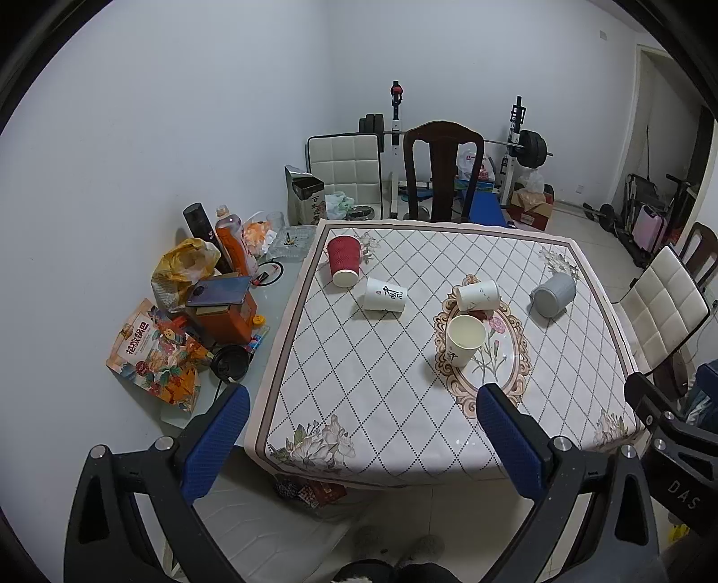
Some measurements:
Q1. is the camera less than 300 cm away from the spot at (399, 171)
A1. yep

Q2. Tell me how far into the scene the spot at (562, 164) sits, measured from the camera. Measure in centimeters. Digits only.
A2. 196.2

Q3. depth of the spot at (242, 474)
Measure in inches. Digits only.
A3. 22.3

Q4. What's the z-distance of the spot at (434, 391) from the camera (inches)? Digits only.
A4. 19.3

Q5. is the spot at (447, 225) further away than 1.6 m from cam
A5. nope

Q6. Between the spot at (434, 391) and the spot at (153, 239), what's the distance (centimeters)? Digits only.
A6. 68.3

